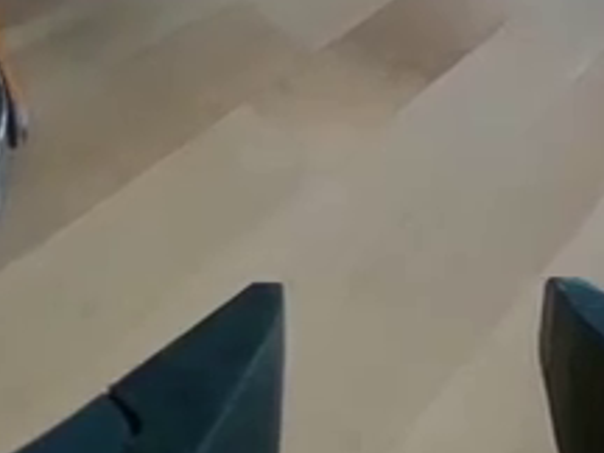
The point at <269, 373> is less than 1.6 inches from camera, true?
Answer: No
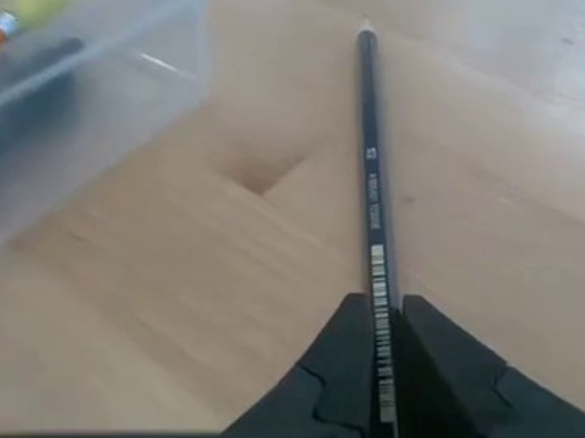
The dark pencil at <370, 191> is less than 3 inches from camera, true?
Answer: No
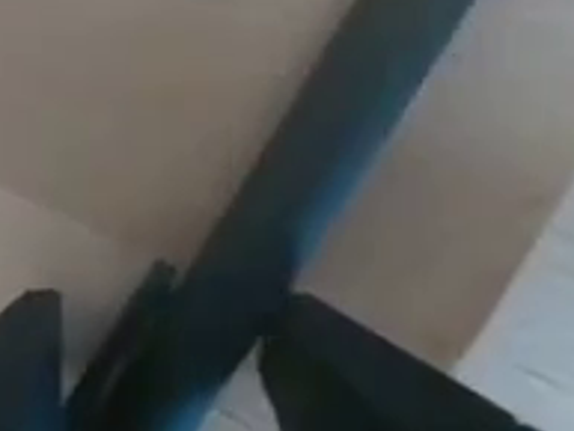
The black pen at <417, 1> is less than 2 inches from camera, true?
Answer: No
